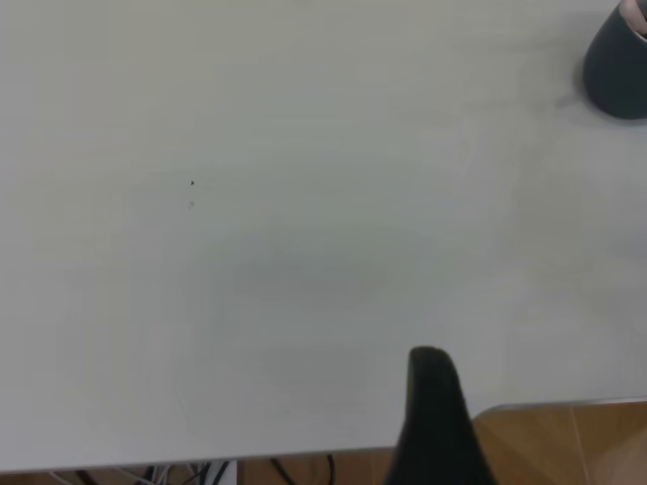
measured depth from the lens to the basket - no basket in this image
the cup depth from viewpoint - 53.0 cm
